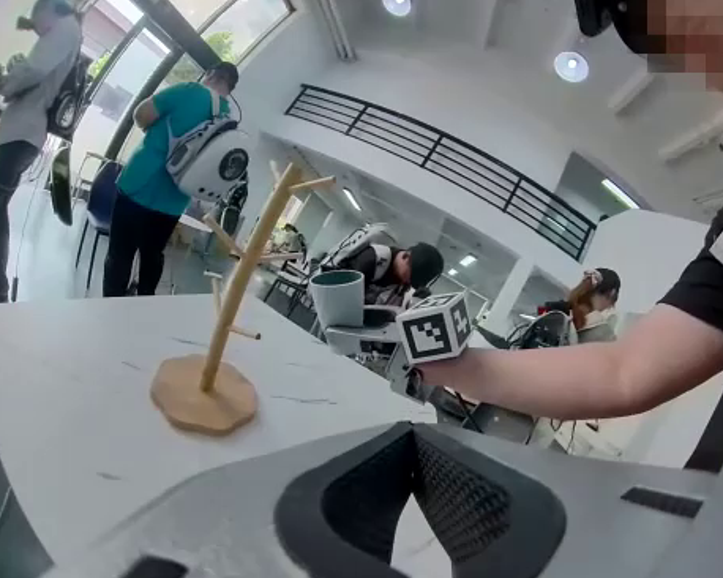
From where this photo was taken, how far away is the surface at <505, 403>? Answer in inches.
9.8 in
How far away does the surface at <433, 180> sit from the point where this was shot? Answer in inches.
135.7 in
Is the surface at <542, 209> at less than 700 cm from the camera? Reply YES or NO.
YES
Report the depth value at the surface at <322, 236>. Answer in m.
5.781 m
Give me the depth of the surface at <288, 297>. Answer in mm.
3595 mm
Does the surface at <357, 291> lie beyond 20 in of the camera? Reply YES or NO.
NO
